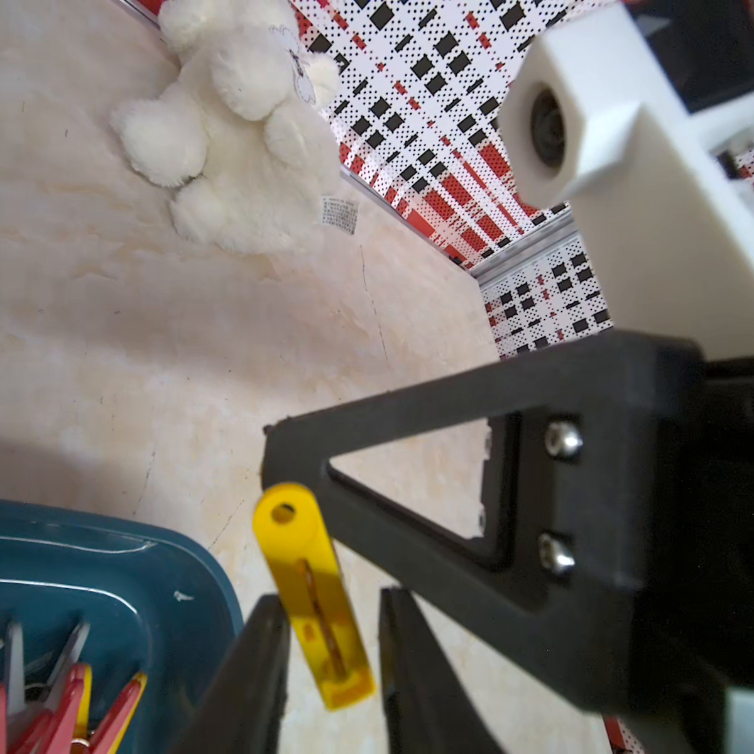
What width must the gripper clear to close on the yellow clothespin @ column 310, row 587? 1.2 centimetres.
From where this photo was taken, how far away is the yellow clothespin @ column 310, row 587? 8.3 centimetres.
